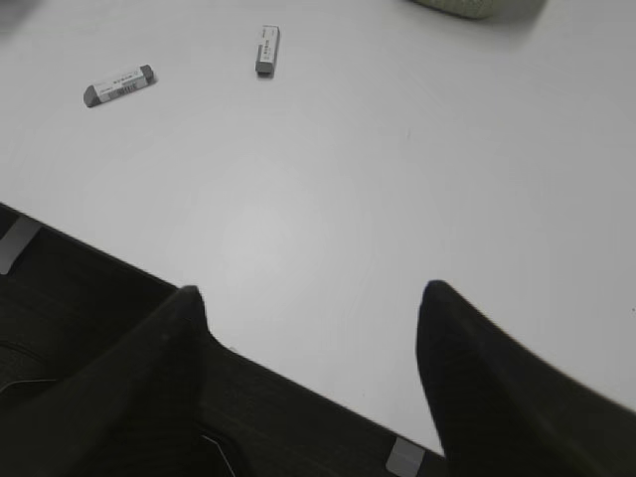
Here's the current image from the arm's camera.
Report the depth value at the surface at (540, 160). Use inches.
About 16.9 in

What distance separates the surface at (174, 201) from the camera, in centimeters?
About 40.3 cm

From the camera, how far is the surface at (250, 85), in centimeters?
About 45.7 cm

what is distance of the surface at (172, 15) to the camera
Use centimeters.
About 49.2 cm

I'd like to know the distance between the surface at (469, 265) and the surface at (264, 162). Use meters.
About 0.190 m

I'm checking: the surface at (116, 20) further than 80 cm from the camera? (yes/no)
No

